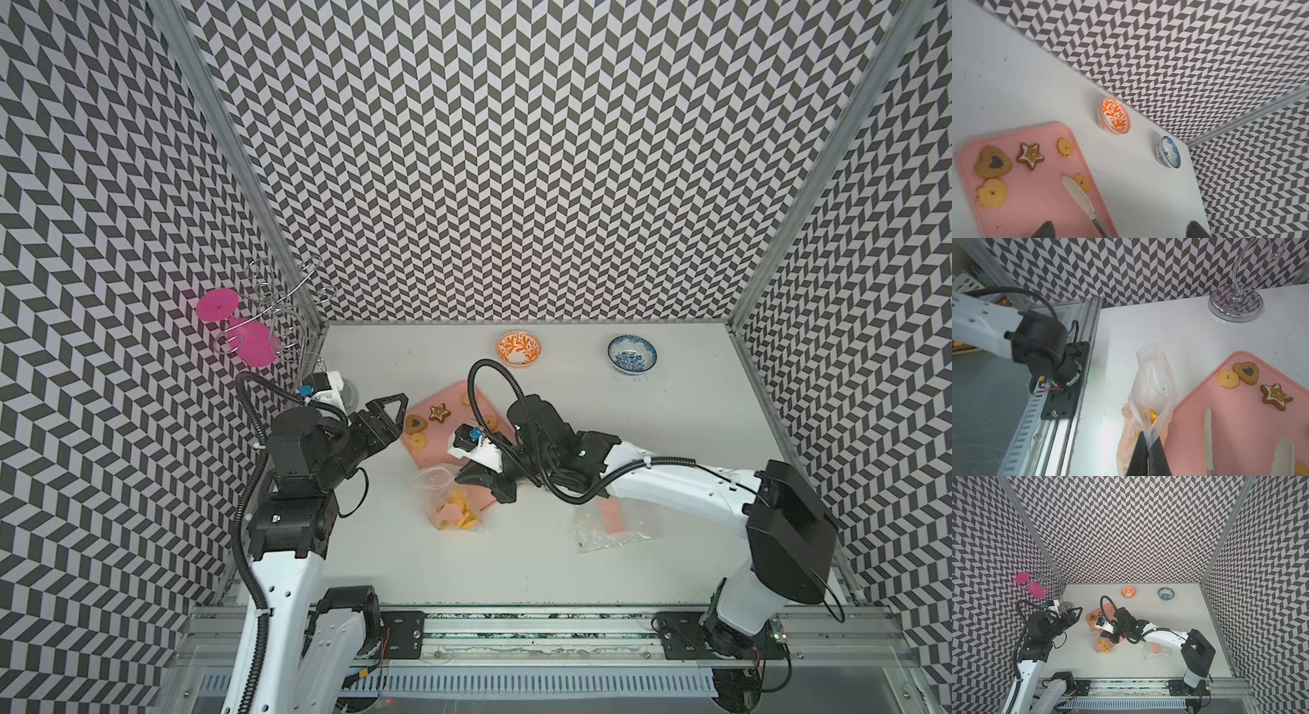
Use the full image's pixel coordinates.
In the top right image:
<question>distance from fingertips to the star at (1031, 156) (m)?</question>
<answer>0.313 meters</answer>
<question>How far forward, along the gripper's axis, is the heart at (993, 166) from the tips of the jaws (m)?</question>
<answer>0.182 meters</answer>
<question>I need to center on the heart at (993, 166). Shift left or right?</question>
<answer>Left</answer>
